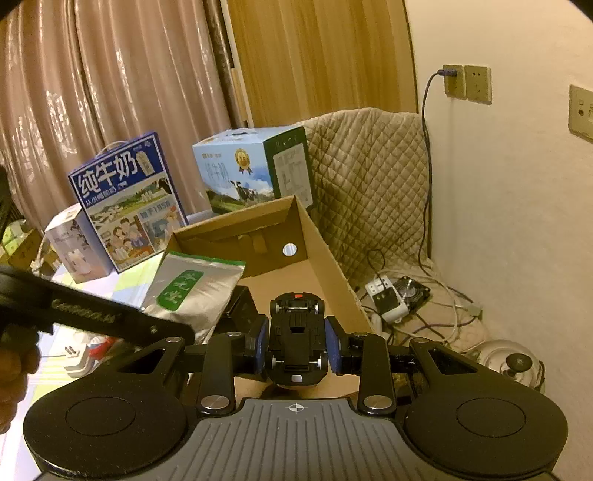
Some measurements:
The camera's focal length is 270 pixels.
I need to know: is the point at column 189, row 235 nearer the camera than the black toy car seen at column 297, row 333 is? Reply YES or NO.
NO
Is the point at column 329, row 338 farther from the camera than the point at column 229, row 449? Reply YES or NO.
YES
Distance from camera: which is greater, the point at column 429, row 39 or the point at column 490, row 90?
point at column 429, row 39
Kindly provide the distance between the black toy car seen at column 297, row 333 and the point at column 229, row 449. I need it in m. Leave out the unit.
0.099
